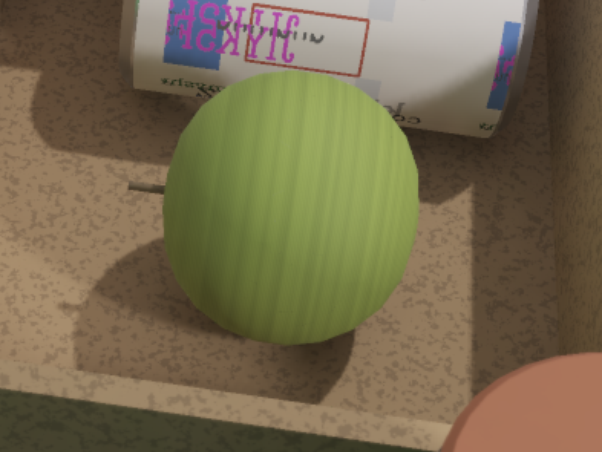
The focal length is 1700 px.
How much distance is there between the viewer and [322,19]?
1.650 ft

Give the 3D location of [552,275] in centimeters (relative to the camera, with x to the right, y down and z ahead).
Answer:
(7.5, 1.5, 51.3)

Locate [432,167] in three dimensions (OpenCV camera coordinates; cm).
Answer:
(4.1, -1.8, 53.9)

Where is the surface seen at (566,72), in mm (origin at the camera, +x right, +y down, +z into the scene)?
(84, -48, 545)

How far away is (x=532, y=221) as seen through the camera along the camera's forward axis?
52.8 cm

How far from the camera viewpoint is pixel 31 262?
489mm

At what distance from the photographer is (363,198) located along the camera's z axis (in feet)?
1.422

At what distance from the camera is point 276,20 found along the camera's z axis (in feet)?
1.650

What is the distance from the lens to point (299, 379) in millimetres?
472

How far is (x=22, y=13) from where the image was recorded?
0.566 metres

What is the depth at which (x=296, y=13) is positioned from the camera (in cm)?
50.2

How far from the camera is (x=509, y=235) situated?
52.3 centimetres
